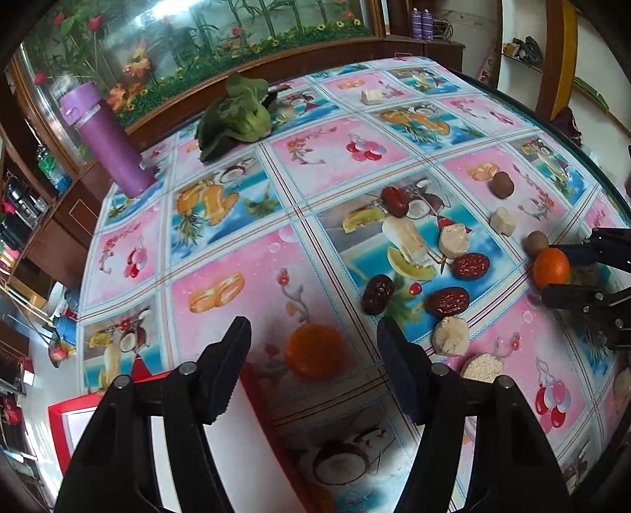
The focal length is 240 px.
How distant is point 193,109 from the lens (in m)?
0.843

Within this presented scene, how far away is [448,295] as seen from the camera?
0.131 metres

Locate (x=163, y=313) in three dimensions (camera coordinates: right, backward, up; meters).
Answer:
(-0.131, -0.181, -0.047)

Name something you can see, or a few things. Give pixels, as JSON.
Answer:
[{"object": "red tray", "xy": [234, 465]}]

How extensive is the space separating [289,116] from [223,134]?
11.6cm

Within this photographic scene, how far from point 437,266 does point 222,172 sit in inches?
10.17

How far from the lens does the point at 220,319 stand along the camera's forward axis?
0.555 feet

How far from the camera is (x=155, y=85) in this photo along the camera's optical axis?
2.373 feet

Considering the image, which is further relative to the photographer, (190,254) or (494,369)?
(190,254)

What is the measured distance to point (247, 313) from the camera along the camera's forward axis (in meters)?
0.168

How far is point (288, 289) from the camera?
0.172 m

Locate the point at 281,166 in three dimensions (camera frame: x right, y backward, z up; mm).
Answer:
(-35, -254, 104)

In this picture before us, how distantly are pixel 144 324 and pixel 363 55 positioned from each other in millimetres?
1443

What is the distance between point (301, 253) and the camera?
0.611 feet

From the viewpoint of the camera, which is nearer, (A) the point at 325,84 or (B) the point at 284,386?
(B) the point at 284,386

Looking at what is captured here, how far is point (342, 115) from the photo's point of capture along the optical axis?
0.298m

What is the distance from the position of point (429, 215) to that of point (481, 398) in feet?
0.515
